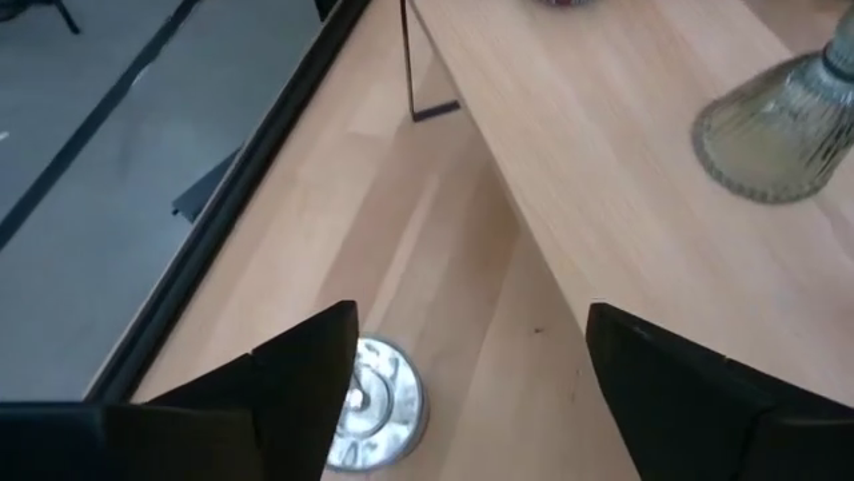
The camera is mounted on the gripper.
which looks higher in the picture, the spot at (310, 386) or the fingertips The fingertips are higher in the picture.
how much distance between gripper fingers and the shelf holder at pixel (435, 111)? Around 35.7 centimeters, I'd say.
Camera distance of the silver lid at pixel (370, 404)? Somewhere near 24.4 centimeters.
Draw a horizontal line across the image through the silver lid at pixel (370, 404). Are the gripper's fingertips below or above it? The gripper's fingertips appear above the silver lid at pixel (370, 404) in the image.
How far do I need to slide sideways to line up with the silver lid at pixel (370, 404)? Just about 4.5 centimeters left.
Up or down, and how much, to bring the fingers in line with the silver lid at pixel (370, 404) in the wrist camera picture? 11.3 centimeters down in the tool frame.
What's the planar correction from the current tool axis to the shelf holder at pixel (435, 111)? Move 0.7 centimeters left and 3.4 centimeters up.
